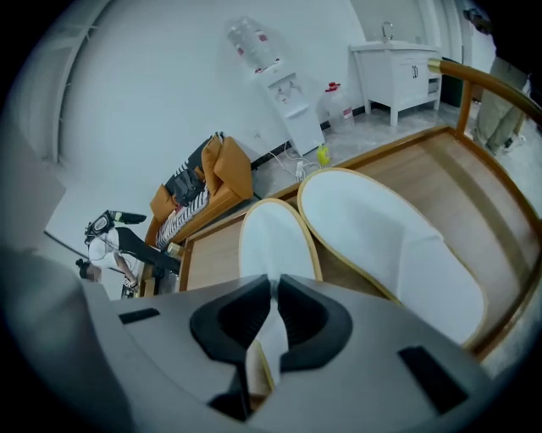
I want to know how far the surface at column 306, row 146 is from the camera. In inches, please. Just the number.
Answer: 46
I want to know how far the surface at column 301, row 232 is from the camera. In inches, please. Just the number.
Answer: 6
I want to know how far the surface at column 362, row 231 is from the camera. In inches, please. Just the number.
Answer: 5
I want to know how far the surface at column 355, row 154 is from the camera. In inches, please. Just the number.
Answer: 37
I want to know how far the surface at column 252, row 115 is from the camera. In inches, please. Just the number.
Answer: 42
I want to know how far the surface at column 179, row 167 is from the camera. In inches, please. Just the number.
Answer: 51
